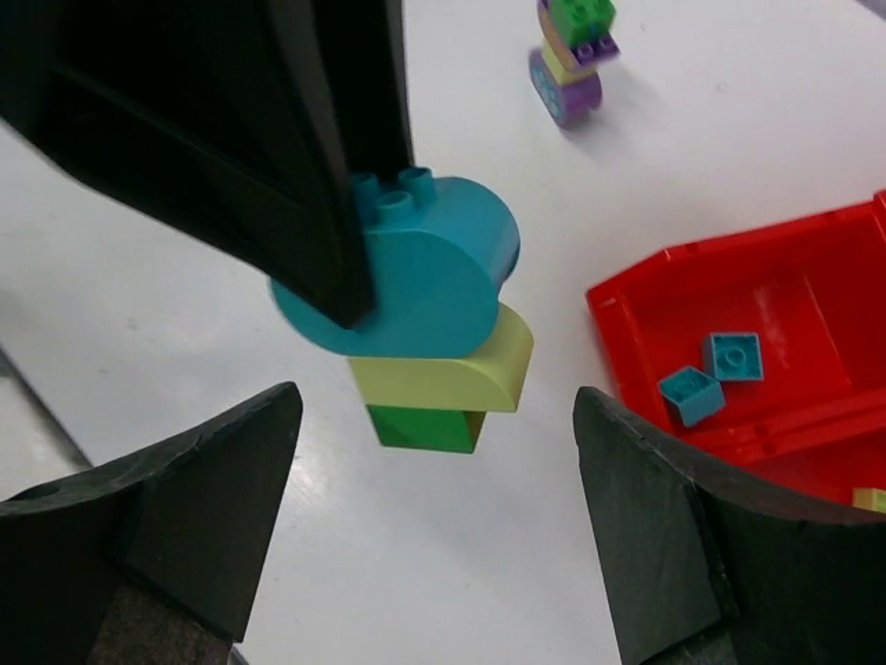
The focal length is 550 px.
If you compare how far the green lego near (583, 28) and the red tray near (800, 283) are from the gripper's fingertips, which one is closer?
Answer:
the green lego
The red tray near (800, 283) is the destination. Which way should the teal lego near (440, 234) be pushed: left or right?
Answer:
right
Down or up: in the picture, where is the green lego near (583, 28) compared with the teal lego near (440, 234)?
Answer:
up
